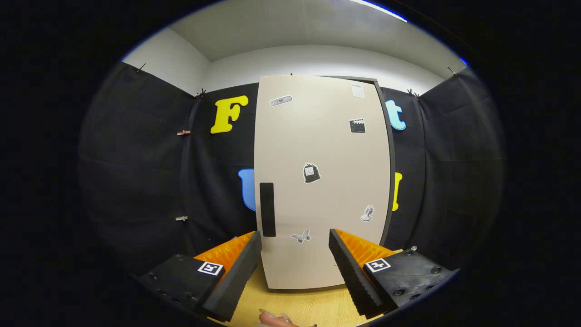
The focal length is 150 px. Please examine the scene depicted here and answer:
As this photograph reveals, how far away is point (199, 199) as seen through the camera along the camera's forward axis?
825 mm

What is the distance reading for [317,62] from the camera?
0.832 meters

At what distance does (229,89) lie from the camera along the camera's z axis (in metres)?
0.855

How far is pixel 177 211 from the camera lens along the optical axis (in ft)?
2.336

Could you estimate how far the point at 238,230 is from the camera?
31.94 inches

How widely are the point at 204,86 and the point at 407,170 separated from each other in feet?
5.643

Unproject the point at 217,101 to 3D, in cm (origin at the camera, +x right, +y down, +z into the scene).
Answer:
(-55.5, -56.4, 85.9)

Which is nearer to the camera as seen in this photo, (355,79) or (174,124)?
(355,79)

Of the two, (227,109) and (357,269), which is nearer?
(357,269)

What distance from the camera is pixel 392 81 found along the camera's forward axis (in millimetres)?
785

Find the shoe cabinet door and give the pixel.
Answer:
[322, 181]

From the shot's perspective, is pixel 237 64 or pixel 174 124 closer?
pixel 174 124

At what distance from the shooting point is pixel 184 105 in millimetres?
783

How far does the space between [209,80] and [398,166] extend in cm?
165.3

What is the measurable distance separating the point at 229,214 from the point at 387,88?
4.889 ft

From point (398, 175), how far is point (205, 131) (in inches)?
51.84

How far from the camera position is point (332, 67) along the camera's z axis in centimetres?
82.4

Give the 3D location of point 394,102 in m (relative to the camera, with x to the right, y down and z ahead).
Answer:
(0.708, -0.546, 0.777)
